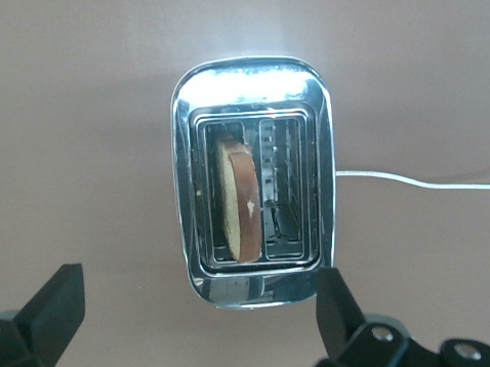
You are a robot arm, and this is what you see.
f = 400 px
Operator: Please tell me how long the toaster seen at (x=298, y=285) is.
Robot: Around 24.7 cm long.
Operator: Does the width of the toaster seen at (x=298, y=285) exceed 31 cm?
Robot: No.
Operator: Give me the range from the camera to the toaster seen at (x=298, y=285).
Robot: The toaster seen at (x=298, y=285) sits about 39.6 cm away.
